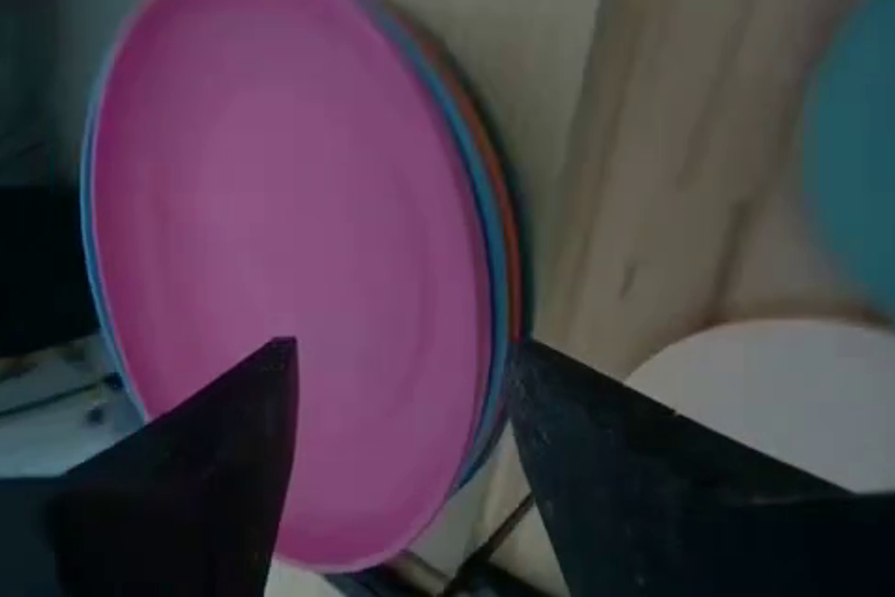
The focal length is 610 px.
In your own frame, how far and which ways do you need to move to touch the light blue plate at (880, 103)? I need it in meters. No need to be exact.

right by 0.19, then up by 0.04, then forward by 0.15

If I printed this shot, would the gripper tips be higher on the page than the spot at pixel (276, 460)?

yes

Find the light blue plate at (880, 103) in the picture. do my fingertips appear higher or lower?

lower

